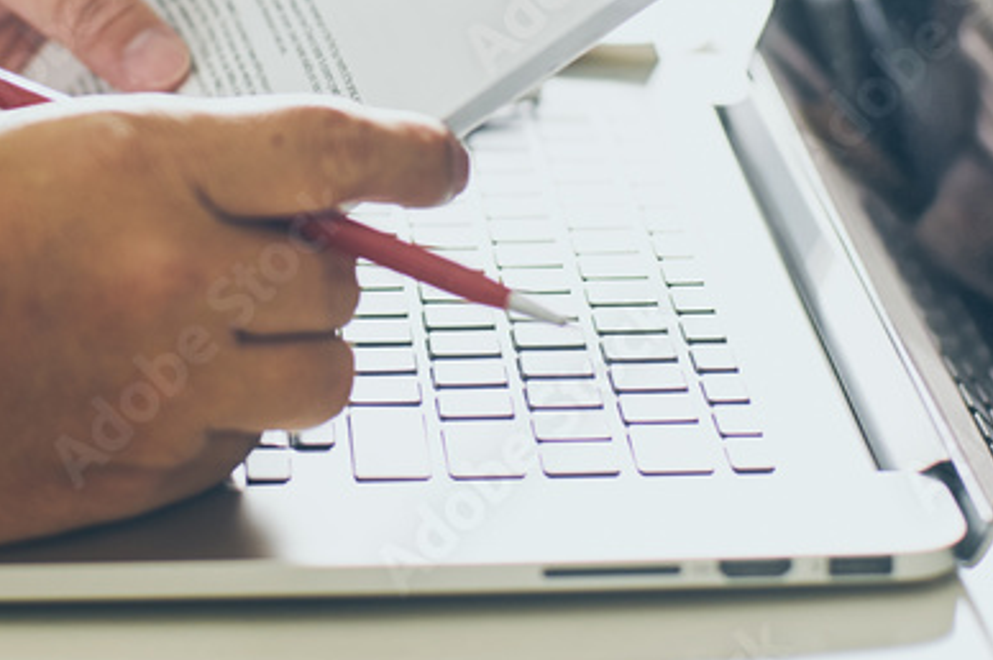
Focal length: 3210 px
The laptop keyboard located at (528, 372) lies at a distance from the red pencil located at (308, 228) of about 8.7 cm.
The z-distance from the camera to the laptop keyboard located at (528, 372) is 78.8 cm.
